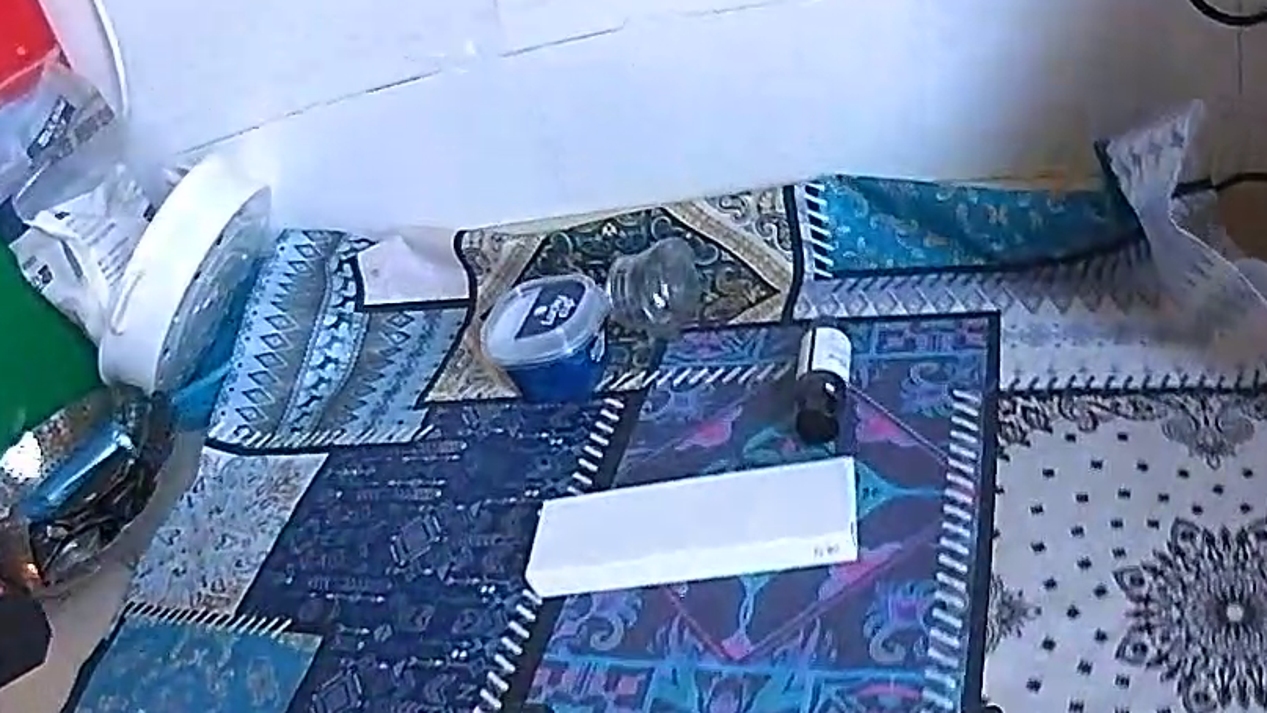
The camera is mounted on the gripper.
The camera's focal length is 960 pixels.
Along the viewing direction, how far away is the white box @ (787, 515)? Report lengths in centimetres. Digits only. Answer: 43.5
